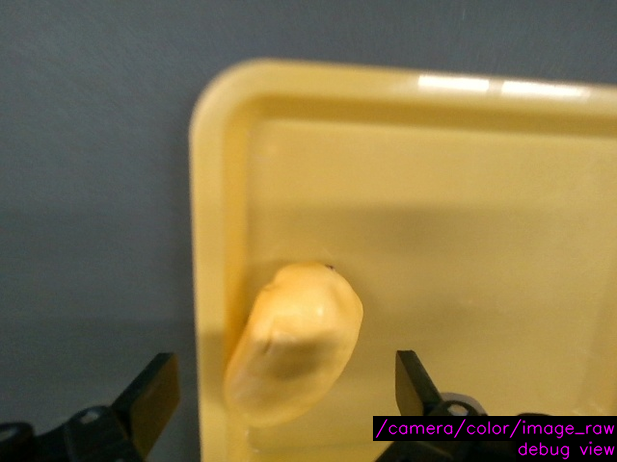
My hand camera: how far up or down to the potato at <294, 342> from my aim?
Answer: 0.3in up.
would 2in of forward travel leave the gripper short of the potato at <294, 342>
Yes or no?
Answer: No.
